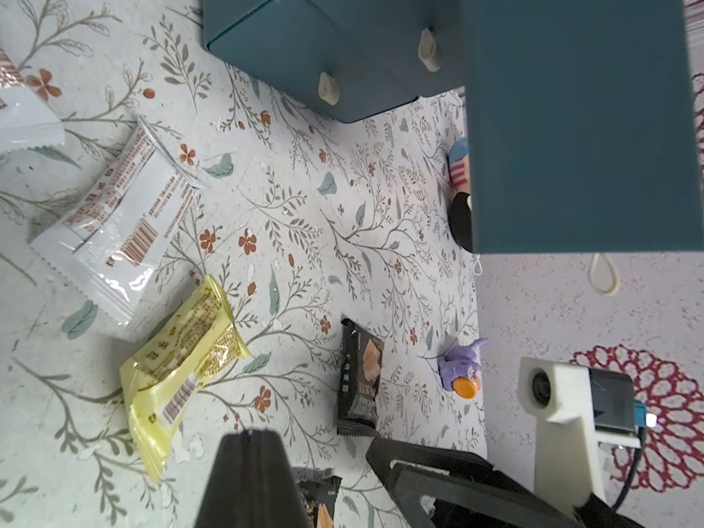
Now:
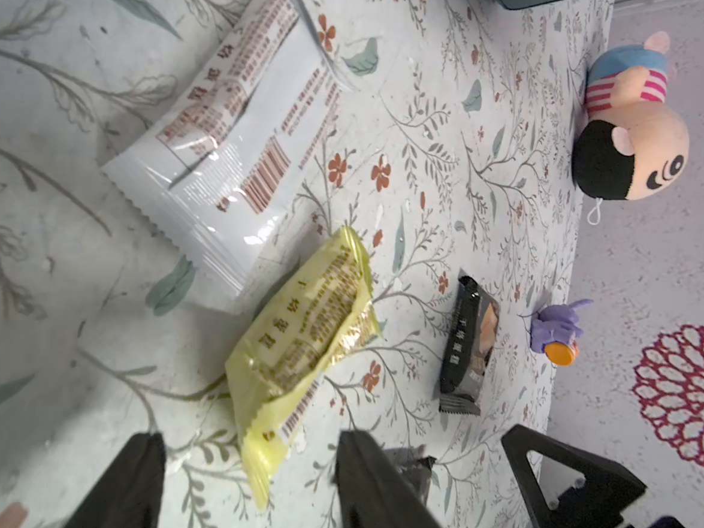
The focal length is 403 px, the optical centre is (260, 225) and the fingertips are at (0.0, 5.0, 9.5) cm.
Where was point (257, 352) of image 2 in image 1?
[142, 361]
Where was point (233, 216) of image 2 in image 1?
[118, 269]
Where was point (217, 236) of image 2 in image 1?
[109, 283]
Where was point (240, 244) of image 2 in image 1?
[126, 288]
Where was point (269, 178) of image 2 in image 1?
[142, 243]
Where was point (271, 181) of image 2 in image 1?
[144, 246]
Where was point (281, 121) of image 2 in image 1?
[148, 209]
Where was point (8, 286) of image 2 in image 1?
out of view
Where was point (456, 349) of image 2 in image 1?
[346, 379]
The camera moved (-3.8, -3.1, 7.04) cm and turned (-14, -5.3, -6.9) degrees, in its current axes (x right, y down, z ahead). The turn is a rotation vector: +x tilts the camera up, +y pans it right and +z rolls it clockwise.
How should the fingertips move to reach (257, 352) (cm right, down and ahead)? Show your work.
Same point in image 1: (142, 361)
Lens distortion: small
With the camera's turn undone = (142, 361) rotated by (14, 5.3, 6.9) degrees = (177, 244)
Disparity in y = 244 - 352 = -108 px
Pixels from centre = 244 - 225 = 19 px
Depth = (focal length × move down - pixels from centre × move ahead) / disparity = (403 × (-3.1) - 19 × 7.04) / (-108) = (-1249.3 - 133.76) / (-108) = -1383.06 / (-108) = 12.8 cm
Right of the camera ≈ -0.1 cm
Down from the camera ≈ 3.8 cm
Offset = (right, down, depth) - fingertips = (-0.1, 3.8, 12.8) - (0.0, 5.0, 9.5) = (-0.1, -1.2, 3.3) cm
Would closing now pinch that exact spot? no
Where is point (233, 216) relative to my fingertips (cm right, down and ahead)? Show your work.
Same point in image 1: (118, 269)
Lens distortion: small
With the camera's turn undone = (118, 269) rotated by (14, 5.3, 6.9) degrees = (160, 155)
Disparity in x = 160 - 233 = -73 px
Pixels from centre = 160 - 260 = -100 px
Depth = (focal length × move right - pixels from centre × move ahead) / disparity = (403 × (-3.8) - (-100) × 7.04) / (-73) = (-1531.4 - (-704)) / (-73) = -827.4 / (-73) = 11.3 cm
Right of the camera = (x - centre x) × depth / focal length = (233 - 260) × 11.3 / 403 = -0.8 cm
Down from the camera = (y - centre y) × depth / focal length = (216 - 225) × 11.3 / 403 = -0.3 cm
Offset = (right, down, depth) - fingertips = (-0.8, -0.3, 11.3) - (0.0, 5.0, 9.5) = (-0.8, -5.3, 1.8) cm
Would closing now pinch that exact spot? no
